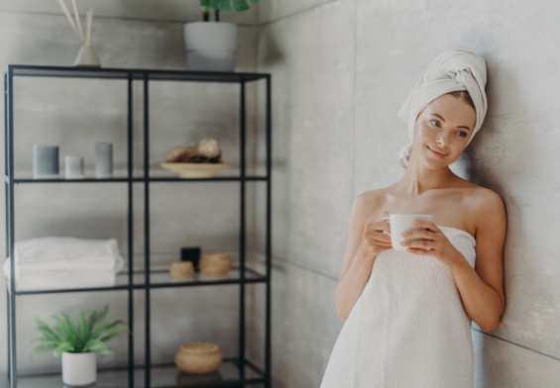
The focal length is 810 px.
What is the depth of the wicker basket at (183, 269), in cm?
325.5
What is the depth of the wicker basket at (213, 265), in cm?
331.2
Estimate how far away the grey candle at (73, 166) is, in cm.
302.3
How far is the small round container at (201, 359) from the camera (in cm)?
328.3
